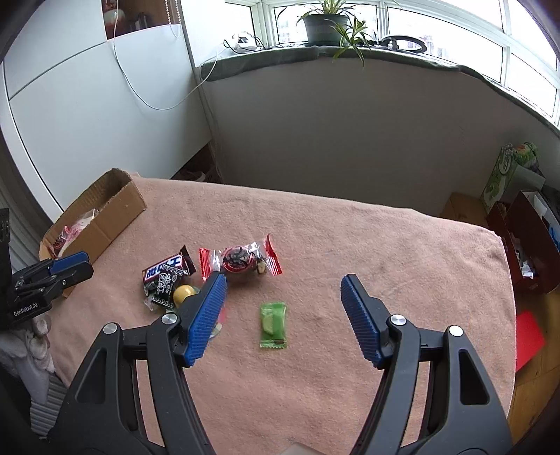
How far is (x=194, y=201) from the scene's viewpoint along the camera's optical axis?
33.1 centimetres

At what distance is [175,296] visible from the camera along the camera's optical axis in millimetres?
202

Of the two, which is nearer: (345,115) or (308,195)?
(308,195)

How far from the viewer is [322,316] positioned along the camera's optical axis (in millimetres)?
189

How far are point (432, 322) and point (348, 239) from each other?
0.455ft

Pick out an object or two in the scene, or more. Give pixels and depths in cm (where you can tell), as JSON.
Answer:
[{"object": "potted plant", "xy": [325, 21]}, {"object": "pink cloth", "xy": [385, 244], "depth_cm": 23.2}, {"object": "green candy", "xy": [273, 323], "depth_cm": 18.6}, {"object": "red-wrapped candy", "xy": [239, 260], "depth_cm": 21.4}, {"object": "red box", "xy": [524, 237]}]

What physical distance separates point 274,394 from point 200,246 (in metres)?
0.198

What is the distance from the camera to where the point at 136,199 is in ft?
1.049

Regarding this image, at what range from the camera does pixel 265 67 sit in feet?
1.767

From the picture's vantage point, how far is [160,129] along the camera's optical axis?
22.07 inches

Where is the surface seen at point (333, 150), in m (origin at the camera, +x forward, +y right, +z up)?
(0.678, 0.173, 0.236)

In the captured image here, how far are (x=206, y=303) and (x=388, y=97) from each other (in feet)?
2.135

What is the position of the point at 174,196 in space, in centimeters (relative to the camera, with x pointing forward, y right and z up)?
(34.9, -19.1, 4.3)

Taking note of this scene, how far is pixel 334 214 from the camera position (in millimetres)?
275

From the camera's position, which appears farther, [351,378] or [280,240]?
[280,240]

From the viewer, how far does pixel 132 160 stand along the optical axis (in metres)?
0.495

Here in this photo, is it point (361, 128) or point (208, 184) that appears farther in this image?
point (361, 128)

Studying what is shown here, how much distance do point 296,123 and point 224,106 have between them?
0.904ft
